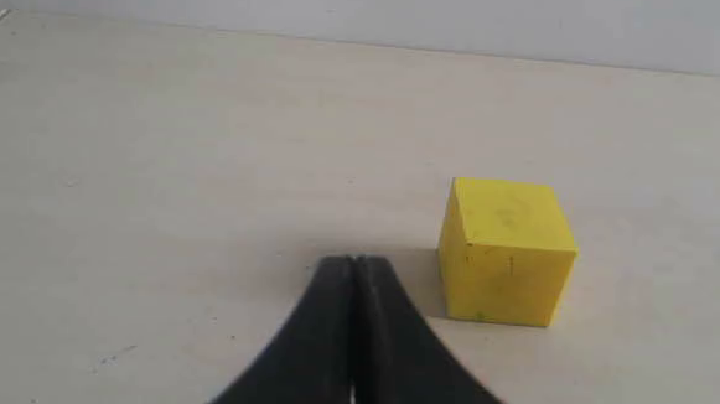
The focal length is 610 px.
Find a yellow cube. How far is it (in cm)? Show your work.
Location: (507, 250)
Opposite edges: (500, 324), (515, 182)
Span in pixels = √((515 - 500)² + (324 - 182)²) = 143 px
Physical span ≈ 8.4 cm
Depth = focal length × physical span / span in pixels = 610 × 8.4 / 143 = 35.8 cm
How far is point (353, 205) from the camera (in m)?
0.433
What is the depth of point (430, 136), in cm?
51.6
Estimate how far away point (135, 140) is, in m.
0.481
